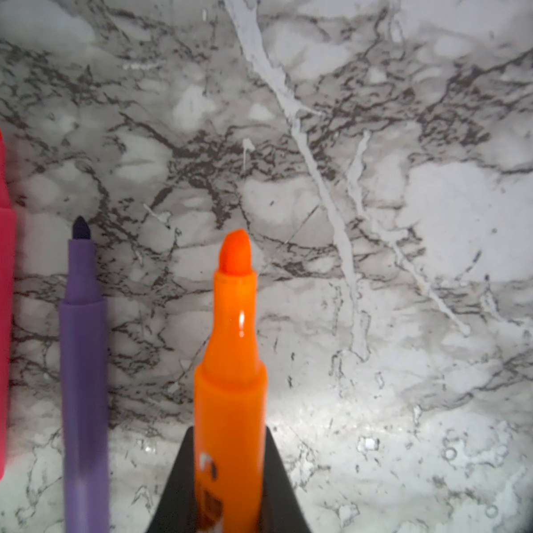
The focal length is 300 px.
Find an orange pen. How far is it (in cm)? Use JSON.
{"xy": [229, 395], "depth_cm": 5.7}
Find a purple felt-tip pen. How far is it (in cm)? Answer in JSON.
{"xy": [85, 306], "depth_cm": 9.6}
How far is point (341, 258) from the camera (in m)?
0.107
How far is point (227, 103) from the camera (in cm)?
10.1
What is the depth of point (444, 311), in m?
0.110
